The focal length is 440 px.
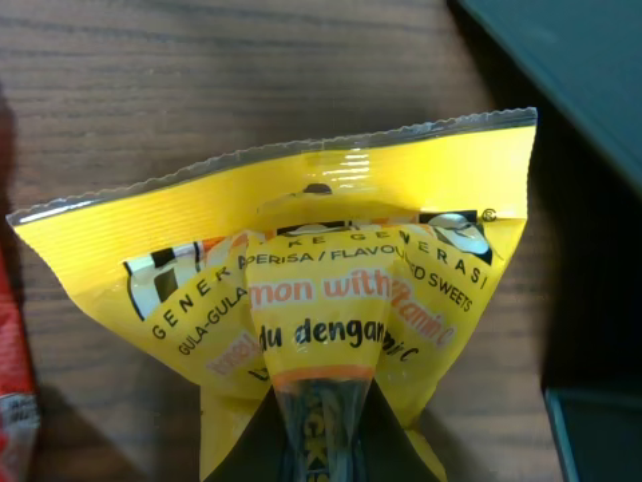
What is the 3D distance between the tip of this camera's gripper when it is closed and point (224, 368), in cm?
2.4

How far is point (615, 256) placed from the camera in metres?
0.156

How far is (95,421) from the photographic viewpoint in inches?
5.01

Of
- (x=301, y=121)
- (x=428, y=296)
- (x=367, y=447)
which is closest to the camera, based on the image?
(x=367, y=447)

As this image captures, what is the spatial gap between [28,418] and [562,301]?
16.8cm

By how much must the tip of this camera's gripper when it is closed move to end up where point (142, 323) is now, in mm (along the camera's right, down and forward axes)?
(-45, -13, 16)

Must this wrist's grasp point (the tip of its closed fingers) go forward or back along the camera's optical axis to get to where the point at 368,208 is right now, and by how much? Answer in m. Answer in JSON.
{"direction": "forward", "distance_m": 0.033}

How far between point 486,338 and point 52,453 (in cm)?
13.7

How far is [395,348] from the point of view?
0.101 meters

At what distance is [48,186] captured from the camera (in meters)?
0.145

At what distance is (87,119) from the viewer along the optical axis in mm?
152

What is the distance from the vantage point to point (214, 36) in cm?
16.6

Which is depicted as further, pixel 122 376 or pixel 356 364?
pixel 122 376

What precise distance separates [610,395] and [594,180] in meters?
0.084

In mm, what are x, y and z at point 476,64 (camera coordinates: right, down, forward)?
(62, -70, 173)

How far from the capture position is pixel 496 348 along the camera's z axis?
0.143 meters

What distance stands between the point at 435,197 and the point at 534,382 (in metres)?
0.072

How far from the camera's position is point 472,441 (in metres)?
0.135

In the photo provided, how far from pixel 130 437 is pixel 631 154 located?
0.514 feet

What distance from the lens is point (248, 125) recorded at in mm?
157

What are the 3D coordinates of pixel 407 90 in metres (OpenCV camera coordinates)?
(0.033, -0.058, 0.167)

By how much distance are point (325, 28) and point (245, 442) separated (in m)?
0.157

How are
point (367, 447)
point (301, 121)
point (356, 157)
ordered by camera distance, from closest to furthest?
point (367, 447) → point (356, 157) → point (301, 121)

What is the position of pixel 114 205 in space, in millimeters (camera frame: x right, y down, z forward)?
(-58, -10, 123)

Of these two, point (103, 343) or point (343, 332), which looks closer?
point (343, 332)

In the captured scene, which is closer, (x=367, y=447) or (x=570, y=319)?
(x=367, y=447)

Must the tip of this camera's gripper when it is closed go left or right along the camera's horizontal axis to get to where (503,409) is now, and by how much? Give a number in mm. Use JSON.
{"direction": "right", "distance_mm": 59}
